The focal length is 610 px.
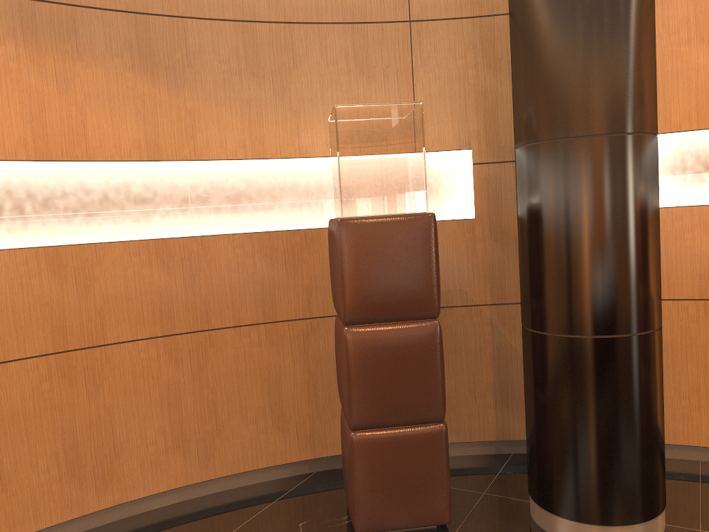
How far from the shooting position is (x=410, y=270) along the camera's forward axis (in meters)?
2.76

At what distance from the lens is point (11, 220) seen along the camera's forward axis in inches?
111

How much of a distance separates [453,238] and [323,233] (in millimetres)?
765

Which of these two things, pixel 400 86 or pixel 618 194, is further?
pixel 400 86

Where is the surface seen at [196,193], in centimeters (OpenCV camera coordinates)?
(-85, -39, 330)

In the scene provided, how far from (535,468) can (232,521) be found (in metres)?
1.53

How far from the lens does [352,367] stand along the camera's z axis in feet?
9.10

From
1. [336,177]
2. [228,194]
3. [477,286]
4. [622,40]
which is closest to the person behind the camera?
[622,40]

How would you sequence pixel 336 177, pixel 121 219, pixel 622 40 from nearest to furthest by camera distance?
pixel 622 40 < pixel 336 177 < pixel 121 219

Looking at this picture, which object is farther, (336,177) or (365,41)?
(365,41)

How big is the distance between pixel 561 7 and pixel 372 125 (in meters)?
0.91

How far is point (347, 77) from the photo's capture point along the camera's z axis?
3505 millimetres

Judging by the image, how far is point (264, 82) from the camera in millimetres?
3396

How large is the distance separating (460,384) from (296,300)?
111 centimetres

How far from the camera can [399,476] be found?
2.82m

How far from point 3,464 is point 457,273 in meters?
2.52

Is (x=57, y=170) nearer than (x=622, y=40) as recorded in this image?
No

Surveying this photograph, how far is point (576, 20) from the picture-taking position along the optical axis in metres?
2.51

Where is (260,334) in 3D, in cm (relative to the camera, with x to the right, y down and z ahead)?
(-53, 39, 347)

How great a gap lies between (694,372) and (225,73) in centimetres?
306

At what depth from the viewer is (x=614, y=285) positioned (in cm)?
257

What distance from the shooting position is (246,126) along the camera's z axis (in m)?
3.38

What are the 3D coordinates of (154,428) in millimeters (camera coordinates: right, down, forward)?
(-1056, 856, 3236)
